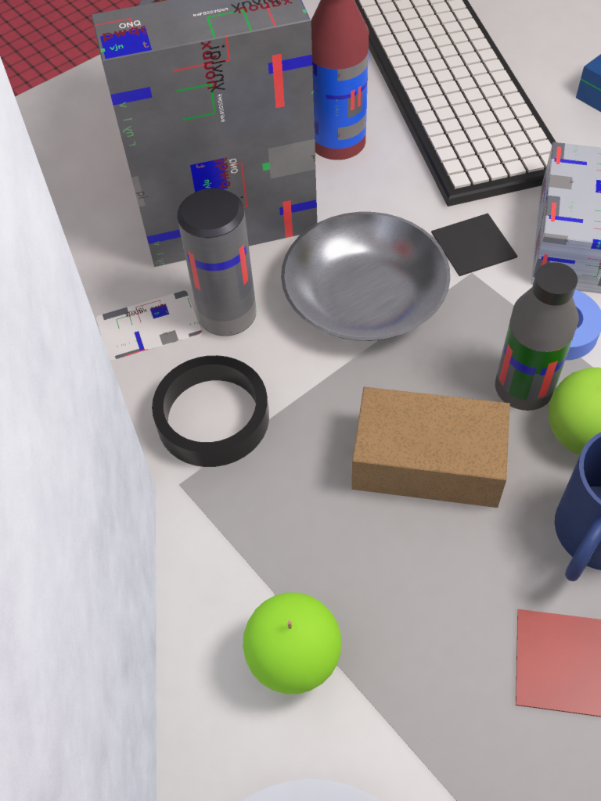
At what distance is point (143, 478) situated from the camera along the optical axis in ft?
2.243

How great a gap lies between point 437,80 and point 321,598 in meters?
0.583

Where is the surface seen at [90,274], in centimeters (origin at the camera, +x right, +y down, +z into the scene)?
(-19.8, -11.9, 86.7)

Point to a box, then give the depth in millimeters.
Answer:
(214, 111), 740 millimeters

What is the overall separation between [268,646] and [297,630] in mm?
21

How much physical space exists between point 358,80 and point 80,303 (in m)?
0.459

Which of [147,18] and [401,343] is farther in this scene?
[401,343]

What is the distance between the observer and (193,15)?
0.703 meters

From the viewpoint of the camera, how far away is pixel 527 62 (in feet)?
3.319

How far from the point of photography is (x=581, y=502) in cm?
64.1

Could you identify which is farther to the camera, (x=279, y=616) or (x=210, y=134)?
(x=210, y=134)

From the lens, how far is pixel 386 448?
69.6 centimetres

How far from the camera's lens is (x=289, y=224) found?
86.8cm

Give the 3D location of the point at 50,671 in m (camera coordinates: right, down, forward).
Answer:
(-0.106, 0.115, 0.390)

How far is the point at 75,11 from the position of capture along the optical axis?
8.309 ft

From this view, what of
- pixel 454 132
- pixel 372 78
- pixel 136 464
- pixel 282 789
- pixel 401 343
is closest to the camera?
pixel 282 789

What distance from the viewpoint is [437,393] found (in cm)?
77.7

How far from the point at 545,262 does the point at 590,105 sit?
0.260 meters
